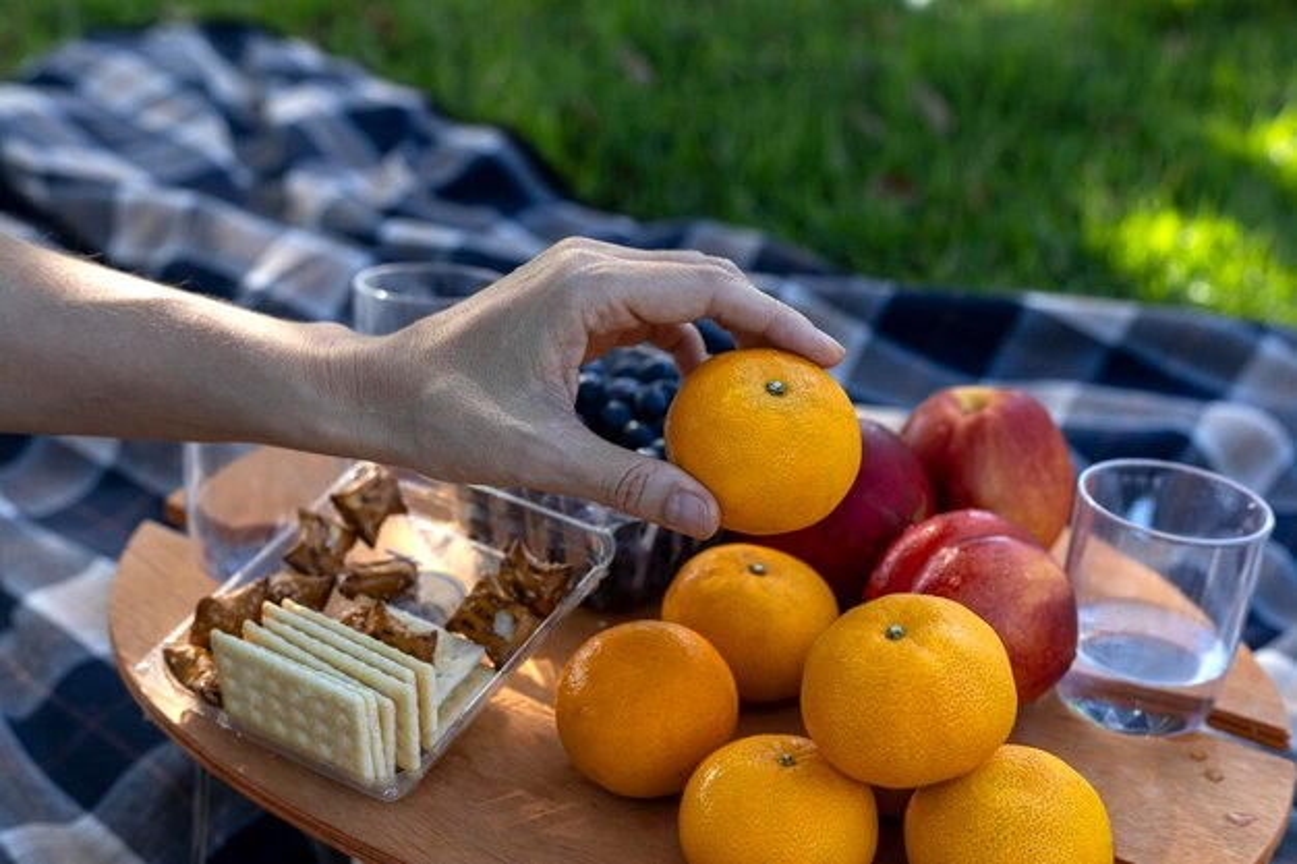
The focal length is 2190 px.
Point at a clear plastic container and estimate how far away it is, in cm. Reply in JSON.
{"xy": [460, 554], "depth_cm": 77.2}
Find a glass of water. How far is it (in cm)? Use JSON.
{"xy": [1159, 591], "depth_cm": 75.3}
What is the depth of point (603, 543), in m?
0.734
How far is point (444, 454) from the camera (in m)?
0.661
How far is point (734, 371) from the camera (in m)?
0.649
